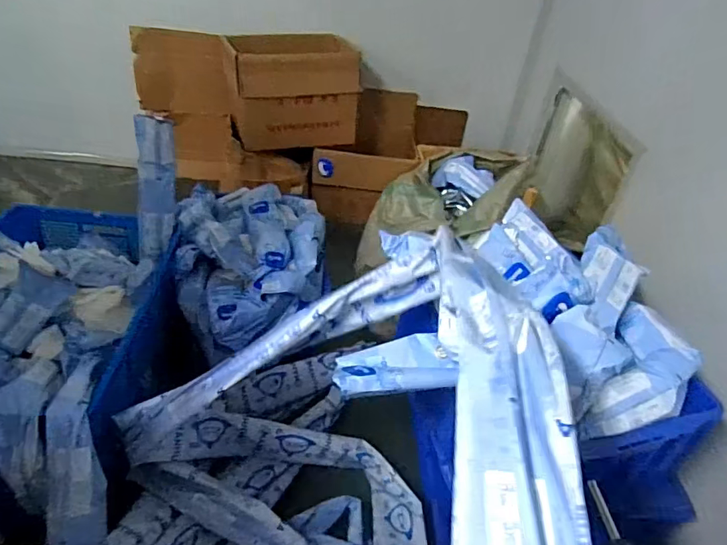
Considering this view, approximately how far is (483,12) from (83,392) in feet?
7.770

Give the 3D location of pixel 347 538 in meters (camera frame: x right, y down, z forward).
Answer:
(-0.041, 0.695, 1.328)

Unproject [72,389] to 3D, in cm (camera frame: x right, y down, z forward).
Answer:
(-62.9, 25.3, 110.1)

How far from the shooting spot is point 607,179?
91.13 inches

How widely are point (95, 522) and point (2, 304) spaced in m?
0.617

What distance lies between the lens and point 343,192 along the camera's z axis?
2.362 meters

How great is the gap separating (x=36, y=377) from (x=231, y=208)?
2.932 feet

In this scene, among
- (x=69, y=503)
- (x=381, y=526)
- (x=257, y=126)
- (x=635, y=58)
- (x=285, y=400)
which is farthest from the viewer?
(x=257, y=126)

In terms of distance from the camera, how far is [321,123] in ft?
7.829

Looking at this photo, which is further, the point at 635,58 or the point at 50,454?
the point at 635,58

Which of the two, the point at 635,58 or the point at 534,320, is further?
the point at 635,58

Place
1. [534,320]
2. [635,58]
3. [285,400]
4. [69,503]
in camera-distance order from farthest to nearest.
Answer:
1. [635,58]
2. [285,400]
3. [69,503]
4. [534,320]

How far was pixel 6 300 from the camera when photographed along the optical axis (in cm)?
128.7

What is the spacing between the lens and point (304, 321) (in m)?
0.980

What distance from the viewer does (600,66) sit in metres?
2.119

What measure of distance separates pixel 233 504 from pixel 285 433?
0.254 m

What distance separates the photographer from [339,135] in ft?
7.885

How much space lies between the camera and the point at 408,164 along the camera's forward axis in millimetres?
2271

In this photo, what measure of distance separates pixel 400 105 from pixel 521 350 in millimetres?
2047

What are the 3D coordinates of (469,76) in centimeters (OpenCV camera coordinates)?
(54.9, -101.6, 263.8)

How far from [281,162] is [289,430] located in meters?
1.259

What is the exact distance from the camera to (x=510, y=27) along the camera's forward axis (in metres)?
2.408
